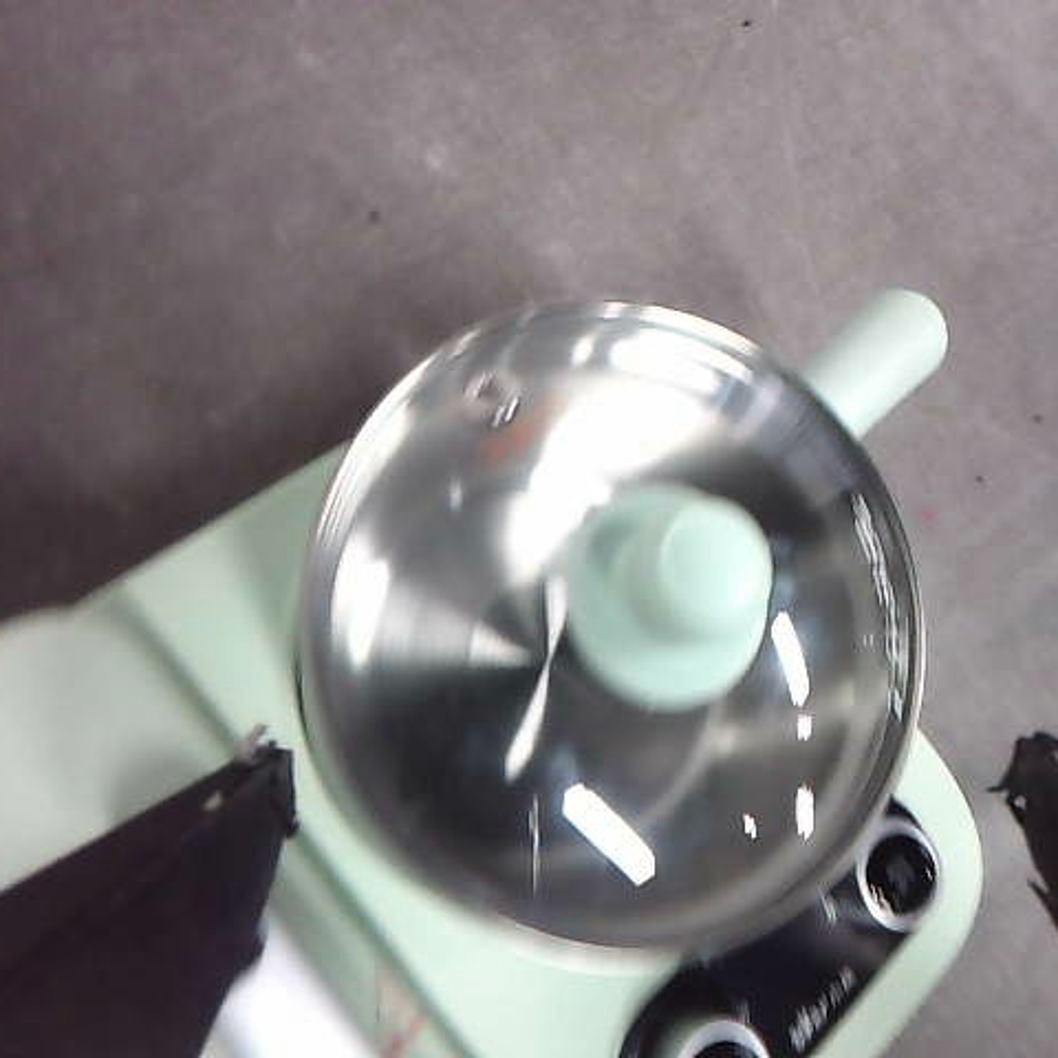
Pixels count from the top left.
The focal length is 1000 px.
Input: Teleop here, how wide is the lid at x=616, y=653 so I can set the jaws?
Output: About 15.4 centimeters.
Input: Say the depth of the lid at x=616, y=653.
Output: About 21.8 centimeters.
